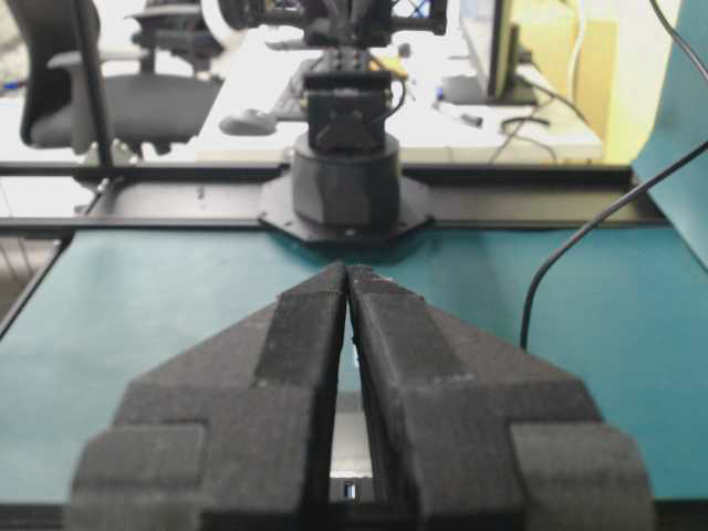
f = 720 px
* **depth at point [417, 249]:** 73cm.
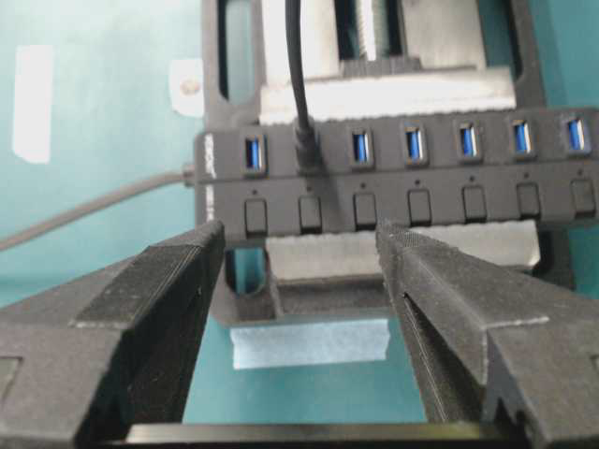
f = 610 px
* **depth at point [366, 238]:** 23cm.
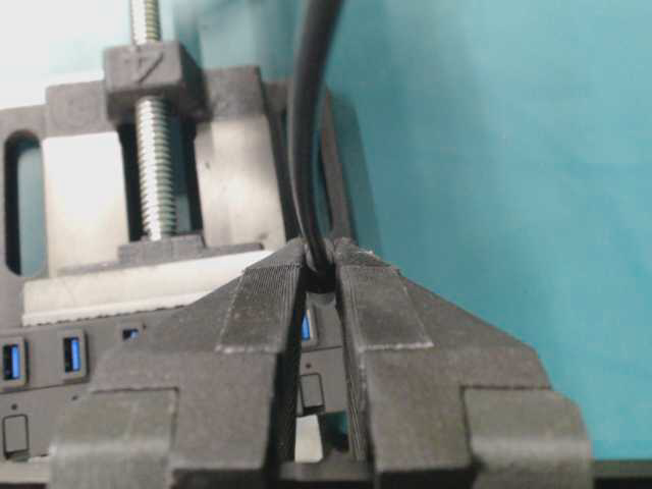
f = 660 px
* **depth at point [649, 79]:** 35cm.
